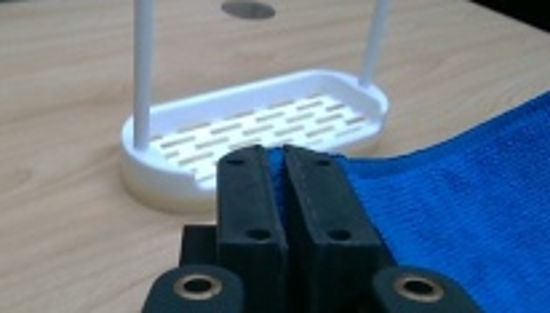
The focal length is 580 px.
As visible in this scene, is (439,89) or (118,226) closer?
(118,226)

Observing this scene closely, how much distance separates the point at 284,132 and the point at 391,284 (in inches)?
10.44

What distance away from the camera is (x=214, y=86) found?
397 mm

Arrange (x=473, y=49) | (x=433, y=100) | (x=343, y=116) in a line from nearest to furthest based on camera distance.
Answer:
(x=343, y=116)
(x=433, y=100)
(x=473, y=49)

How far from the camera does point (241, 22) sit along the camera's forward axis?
505 millimetres

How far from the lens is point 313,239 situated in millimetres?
78

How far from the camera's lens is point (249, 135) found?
32.9 cm

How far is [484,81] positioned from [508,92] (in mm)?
20

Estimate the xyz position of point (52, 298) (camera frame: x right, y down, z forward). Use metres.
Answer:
(-0.090, 0.057, 0.225)

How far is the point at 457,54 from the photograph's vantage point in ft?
1.667

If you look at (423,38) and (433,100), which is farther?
(423,38)

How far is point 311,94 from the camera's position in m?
0.378

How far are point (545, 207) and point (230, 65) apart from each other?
0.262 m

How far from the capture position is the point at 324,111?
1.194 ft

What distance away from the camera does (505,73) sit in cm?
48.8

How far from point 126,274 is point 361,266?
185 millimetres

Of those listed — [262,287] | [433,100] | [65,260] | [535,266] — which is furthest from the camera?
[433,100]

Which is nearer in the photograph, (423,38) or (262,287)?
(262,287)

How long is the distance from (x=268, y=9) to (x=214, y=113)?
235mm

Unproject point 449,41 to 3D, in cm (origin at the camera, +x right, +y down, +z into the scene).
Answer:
(15.4, -10.2, 53.4)

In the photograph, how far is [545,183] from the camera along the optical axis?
0.732 feet

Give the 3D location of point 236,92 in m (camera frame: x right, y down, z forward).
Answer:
(-0.024, -0.038, 0.344)

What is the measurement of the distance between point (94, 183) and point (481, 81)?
0.316 meters
